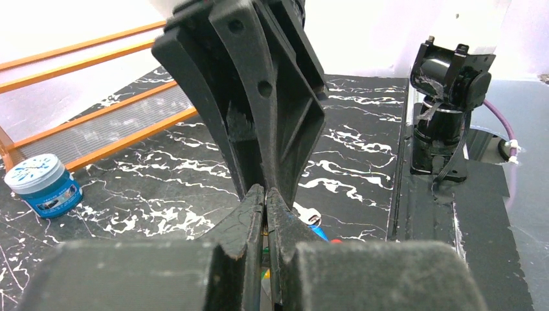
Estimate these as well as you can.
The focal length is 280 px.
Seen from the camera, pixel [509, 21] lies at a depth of 541 mm.
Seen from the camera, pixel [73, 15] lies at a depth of 671 mm.
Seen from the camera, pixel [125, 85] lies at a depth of 780 mm.
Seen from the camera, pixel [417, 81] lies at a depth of 400 mm.
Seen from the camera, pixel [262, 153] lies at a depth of 153 mm.
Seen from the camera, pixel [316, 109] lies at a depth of 171 mm.
